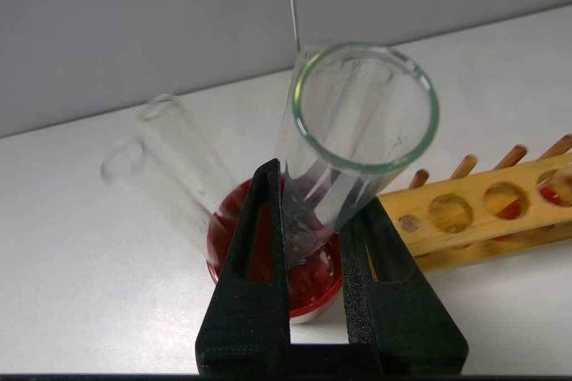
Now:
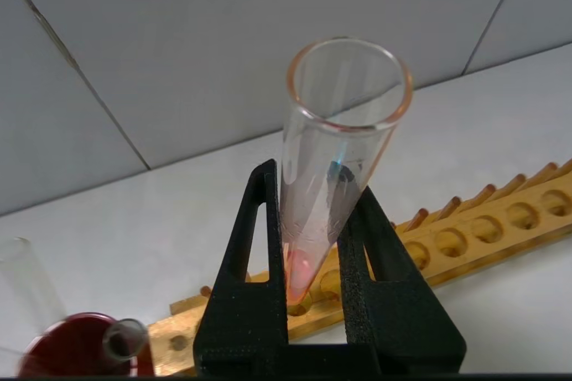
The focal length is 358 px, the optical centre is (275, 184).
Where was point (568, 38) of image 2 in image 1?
out of view
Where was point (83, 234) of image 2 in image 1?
[230, 128]
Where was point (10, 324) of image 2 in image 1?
[158, 212]
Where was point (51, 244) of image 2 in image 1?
[194, 136]
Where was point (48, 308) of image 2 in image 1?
[196, 200]
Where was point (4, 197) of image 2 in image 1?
[149, 80]
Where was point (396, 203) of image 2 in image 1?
out of view
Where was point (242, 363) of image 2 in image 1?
on the gripper
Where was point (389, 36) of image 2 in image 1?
out of view
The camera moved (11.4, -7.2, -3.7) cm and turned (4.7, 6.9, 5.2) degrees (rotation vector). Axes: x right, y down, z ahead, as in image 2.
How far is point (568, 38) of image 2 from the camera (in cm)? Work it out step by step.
Match in image 1: out of view, so can't triangulate
Estimated depth ≈ 45.2 cm
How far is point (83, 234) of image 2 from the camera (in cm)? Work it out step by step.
Match in image 1: (230, 128)
Lens distortion: small
Corrected for the turn = (230, 128) rotated by (-4.7, -6.9, -5.2) degrees = (182, 163)
Parallax in x = 182 - 83 = 99 px
Pixels from centre = 182 - 275 = -93 px
Depth = (focal length * move right - pixels from centre * move ahead) / parallax = (358 * 11.4 - (-93) * (-3.7)) / 99 = (4081.2 - 344.1) / 99 = 3737.1 / 99 = 37.7 cm
